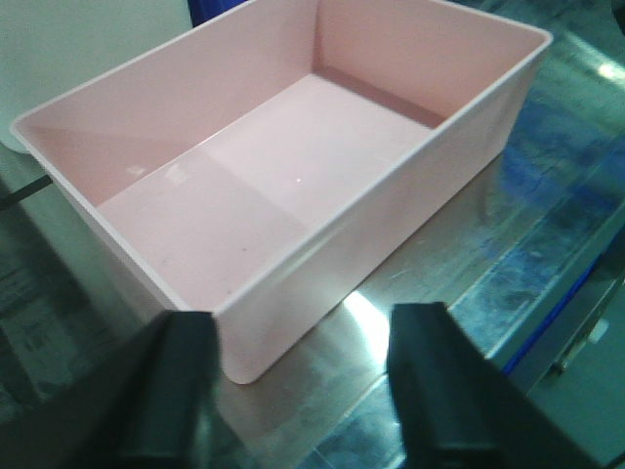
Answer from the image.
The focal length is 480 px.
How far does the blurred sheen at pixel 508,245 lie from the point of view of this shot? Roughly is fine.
It's roughly 14 in from the lens.
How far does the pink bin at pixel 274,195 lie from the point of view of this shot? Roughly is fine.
It's roughly 16 in from the lens.
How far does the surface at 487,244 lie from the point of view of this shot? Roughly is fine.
It's roughly 14 in from the lens.
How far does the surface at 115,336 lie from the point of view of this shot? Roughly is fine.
It's roughly 13 in from the lens.
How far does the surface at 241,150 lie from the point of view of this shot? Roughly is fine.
It's roughly 17 in from the lens.
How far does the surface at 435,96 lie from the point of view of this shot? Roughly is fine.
It's roughly 17 in from the lens.
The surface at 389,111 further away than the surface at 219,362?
yes
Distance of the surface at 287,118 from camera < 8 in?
no
